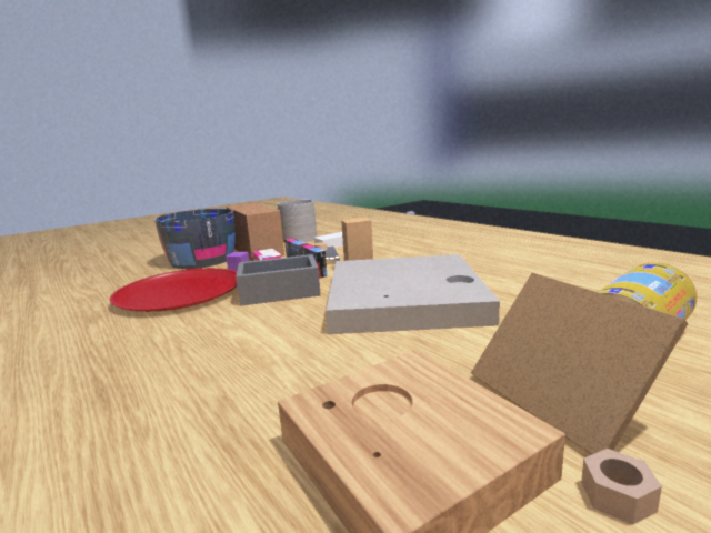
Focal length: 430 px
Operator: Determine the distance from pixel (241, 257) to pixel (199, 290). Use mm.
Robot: ~108 millimeters
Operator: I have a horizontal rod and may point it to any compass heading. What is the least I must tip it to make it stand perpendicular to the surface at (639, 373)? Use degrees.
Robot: ~40°
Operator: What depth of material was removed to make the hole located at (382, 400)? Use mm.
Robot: ~6 millimeters
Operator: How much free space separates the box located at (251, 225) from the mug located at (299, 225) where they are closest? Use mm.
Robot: ~39 millimeters
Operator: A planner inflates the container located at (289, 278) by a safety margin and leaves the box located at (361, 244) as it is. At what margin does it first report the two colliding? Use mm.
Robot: ~55 millimeters
